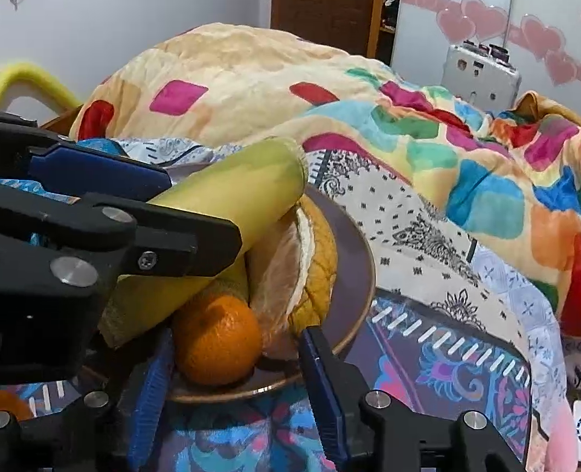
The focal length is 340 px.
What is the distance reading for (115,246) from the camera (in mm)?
58

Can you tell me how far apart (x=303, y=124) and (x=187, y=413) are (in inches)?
14.10

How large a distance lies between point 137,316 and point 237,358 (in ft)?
0.14

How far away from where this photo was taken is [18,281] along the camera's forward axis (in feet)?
0.10

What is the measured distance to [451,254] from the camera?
0.26 meters

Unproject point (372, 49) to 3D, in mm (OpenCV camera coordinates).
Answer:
(503, -1047, 1677)

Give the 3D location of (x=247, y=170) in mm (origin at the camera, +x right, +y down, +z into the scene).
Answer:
(-17, -26, 131)

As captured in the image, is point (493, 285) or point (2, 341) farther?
point (493, 285)

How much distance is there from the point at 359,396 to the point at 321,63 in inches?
31.48

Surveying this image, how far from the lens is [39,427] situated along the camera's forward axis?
5.5 centimetres

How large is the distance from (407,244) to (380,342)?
0.448ft

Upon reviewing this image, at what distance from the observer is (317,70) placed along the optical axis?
2.191ft

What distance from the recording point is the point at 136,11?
4.112 ft

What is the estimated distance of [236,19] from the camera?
2065 mm

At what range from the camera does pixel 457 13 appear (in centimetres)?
136.5

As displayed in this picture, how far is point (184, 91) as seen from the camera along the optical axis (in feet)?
1.70

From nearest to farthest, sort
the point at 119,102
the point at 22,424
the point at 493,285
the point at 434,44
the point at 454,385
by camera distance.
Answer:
the point at 22,424, the point at 454,385, the point at 493,285, the point at 119,102, the point at 434,44

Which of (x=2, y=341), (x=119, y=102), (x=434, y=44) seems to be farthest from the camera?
(x=434, y=44)

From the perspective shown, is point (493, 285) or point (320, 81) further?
point (320, 81)

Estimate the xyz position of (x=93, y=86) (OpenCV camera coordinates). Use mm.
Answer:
(-843, -692, 1219)

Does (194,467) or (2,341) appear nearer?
(2,341)

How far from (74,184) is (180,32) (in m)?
1.97

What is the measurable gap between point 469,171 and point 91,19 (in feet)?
4.91
